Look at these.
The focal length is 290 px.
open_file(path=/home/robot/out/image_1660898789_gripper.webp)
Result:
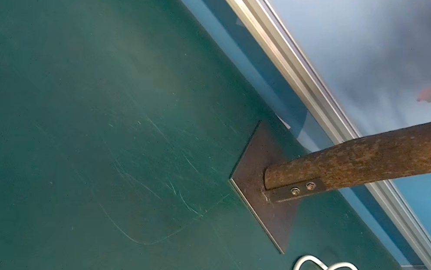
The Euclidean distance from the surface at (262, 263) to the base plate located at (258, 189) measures 0.094 meters.
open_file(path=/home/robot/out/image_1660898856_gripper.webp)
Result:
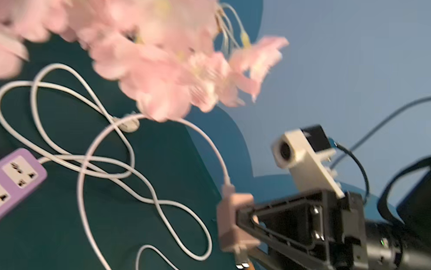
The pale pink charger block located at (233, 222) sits 0.271 meters from the camera.
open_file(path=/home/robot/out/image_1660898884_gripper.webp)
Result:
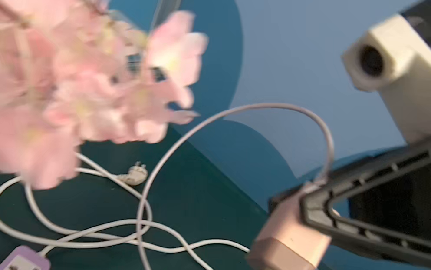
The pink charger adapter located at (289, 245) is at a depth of 0.162 meters.
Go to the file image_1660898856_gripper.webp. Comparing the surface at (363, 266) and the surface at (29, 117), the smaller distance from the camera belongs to the surface at (363, 266).
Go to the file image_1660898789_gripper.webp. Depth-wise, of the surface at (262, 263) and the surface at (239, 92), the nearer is the surface at (262, 263).
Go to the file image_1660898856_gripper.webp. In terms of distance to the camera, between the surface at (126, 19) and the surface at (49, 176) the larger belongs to the surface at (49, 176).
